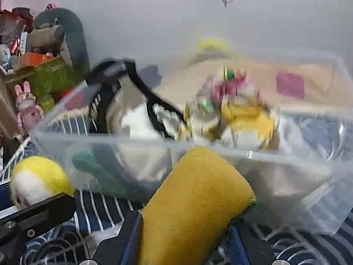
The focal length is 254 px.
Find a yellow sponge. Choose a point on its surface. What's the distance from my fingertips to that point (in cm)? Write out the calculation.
Where the fingertips would meet: at (184, 228), depth ≈ 12.9 cm
Yellow sponge: at (192, 218), depth ≈ 10.2 cm
Forward = object depth - fingertip depth = 10.2 - 12.9 = -2.7 cm
Right of the fingertips ≈ 0.3 cm
Down from the fingertips ≈ -1.2 cm
Straight-line distance = sqrt(forward^2 + right^2 + down^2) = sqrt((-2.7)^2 + 0.3^2 + (-1.2)^2) = 3.0 cm
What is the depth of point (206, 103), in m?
0.179
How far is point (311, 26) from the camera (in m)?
1.201
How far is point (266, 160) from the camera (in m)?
0.124
